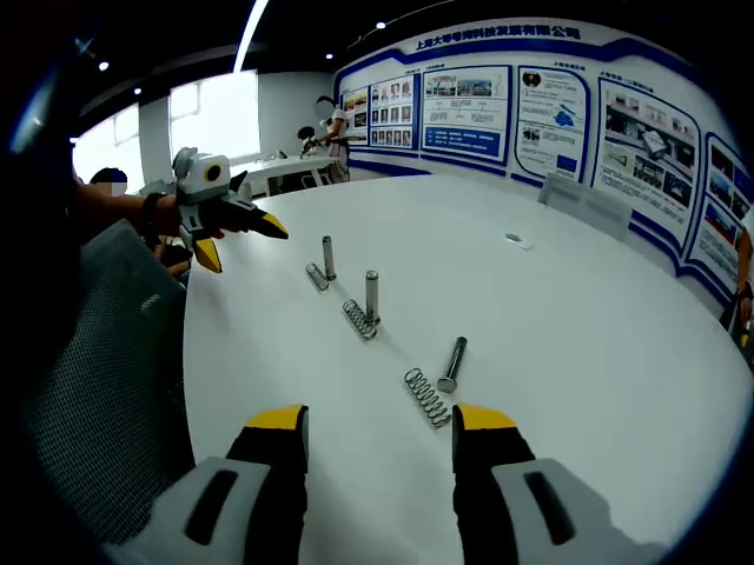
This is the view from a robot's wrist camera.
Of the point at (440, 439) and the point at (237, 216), the point at (237, 216) is higher.
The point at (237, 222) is 88 mm above the tabletop.
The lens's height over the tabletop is 176 mm.
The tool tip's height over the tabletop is 53 mm.
